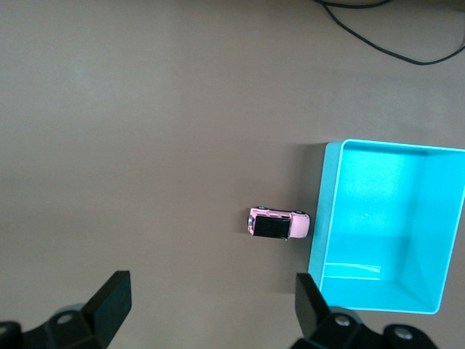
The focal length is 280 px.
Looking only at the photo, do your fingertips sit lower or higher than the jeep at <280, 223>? Lower.
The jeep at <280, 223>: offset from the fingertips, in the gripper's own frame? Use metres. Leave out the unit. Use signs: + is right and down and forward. [0.105, 0.080, 0.386]
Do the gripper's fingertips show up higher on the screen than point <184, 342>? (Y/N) Y.
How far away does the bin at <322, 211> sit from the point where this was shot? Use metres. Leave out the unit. 0.548
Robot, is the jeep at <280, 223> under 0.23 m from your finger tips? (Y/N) N.
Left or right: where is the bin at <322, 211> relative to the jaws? right
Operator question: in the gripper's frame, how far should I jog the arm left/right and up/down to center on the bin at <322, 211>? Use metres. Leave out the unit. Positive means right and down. [0.187, 0.054]
